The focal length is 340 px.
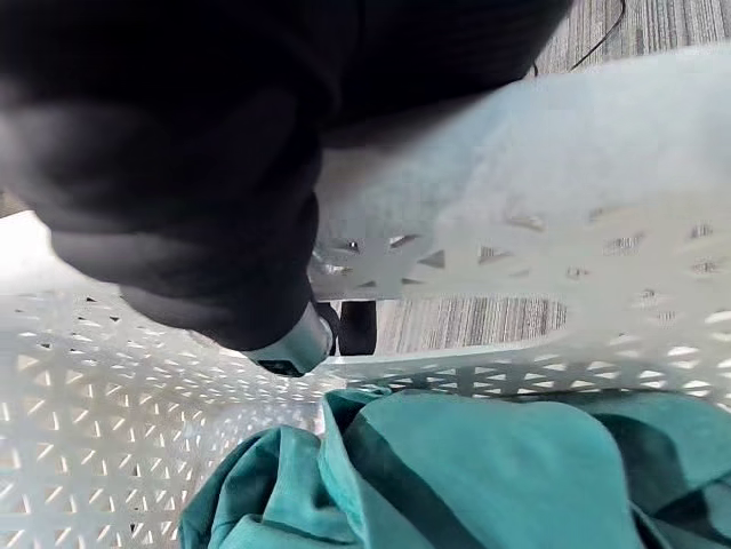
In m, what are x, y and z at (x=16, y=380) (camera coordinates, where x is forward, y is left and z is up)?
(0.166, 0.165, -0.045)

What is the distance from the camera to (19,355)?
0.165 metres

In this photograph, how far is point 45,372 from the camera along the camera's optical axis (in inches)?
6.83

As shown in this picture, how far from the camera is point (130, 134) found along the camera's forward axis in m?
0.039

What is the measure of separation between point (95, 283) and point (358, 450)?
0.106 m

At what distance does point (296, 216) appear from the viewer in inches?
2.40

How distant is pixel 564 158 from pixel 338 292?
2.51 inches

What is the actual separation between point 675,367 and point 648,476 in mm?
40

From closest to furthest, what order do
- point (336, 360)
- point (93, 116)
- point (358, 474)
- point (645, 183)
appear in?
1. point (93, 116)
2. point (645, 183)
3. point (358, 474)
4. point (336, 360)

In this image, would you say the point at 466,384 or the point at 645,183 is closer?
the point at 645,183

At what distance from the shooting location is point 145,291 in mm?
62

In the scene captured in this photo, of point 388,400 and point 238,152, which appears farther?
point 388,400

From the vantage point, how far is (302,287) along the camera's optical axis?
0.079 meters

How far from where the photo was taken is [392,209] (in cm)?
7.2

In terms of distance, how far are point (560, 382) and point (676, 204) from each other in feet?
0.320

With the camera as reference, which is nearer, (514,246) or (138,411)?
(514,246)

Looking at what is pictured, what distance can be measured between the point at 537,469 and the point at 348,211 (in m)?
0.105

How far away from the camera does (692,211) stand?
63 millimetres

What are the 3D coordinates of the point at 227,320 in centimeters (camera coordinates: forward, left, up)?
(7.2, 2.7, -0.7)

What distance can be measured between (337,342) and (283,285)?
2.89 inches

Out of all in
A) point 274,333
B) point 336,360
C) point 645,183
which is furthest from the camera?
point 336,360

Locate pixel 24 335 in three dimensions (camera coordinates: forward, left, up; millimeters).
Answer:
(159, 153, -22)

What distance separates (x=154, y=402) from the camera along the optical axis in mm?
226
